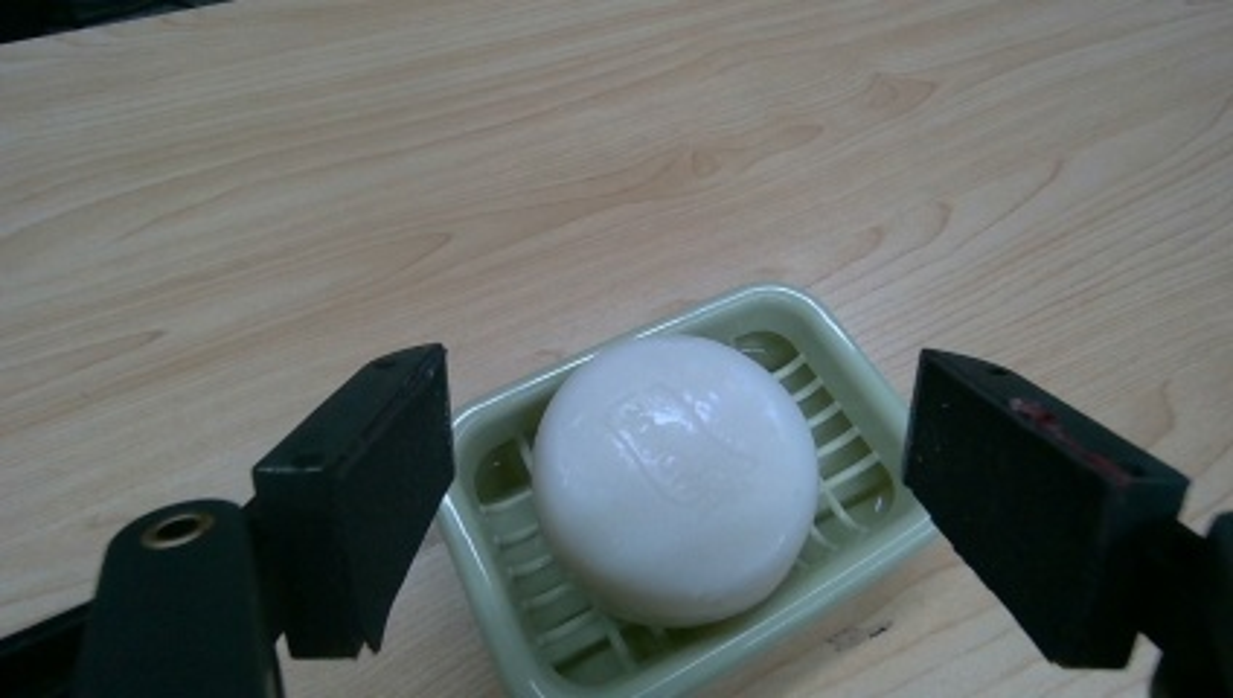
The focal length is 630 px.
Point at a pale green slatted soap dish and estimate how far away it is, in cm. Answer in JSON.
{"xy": [571, 650], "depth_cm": 14.7}
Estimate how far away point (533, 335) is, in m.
0.211
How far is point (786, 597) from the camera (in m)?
0.144
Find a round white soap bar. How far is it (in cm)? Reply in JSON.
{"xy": [673, 472], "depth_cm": 13.6}
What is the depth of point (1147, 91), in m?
0.294
